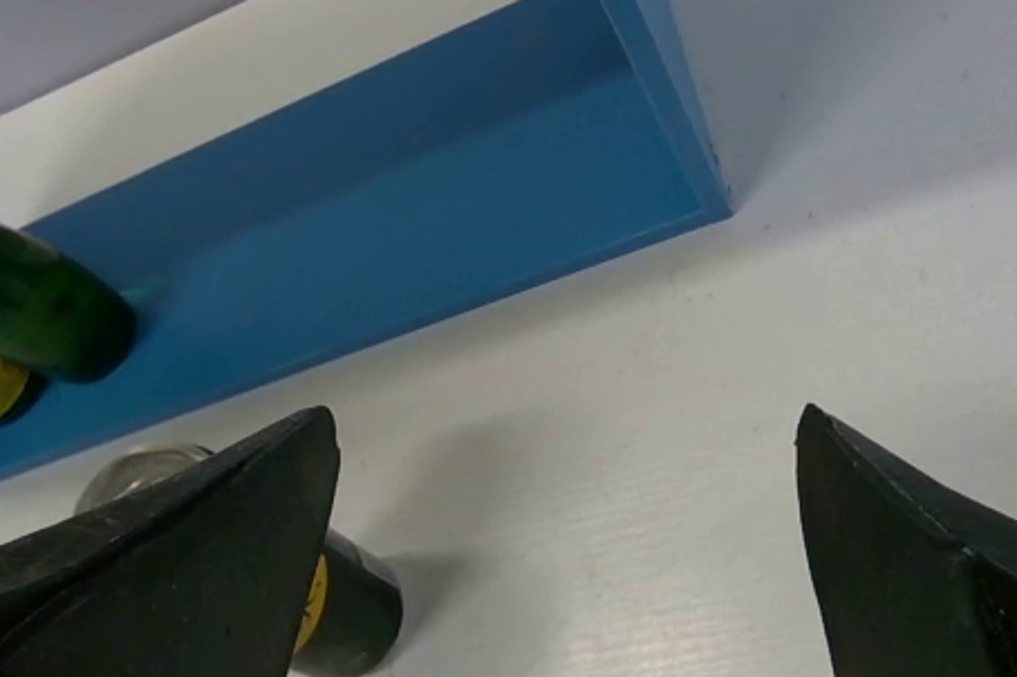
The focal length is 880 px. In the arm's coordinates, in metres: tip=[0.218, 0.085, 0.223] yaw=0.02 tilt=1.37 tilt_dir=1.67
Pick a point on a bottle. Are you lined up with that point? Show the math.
Bottle: at (21, 301)
Going straight down, the gripper lands at: (806, 625)
Error right in the picture ≈ -0.385 m
Error up in the picture ≈ 0.175 m
Picture right, in the arm's axes = (cos(yaw), sin(yaw)) = (cos(0.02), sin(0.02)) = (1.000, 0.020)
Picture up, in the arm's axes = (-sin(yaw), cos(yaw)) = (-0.020, 1.000)
Move = error right × picture right + error up × picture up = -0.385 × (1.000, 0.020) + 0.175 × (-0.020, 1.000) = (-0.389, 0.167) m
New position = tip + move = (0.218, 0.085) + (-0.389, 0.167) = (-0.171, 0.252) m
Length of the move = √((-0.389)² + 0.167²) = 0.423 m
Lined up (within 0.02 m)? 0.423 ≥ 0.02, so no
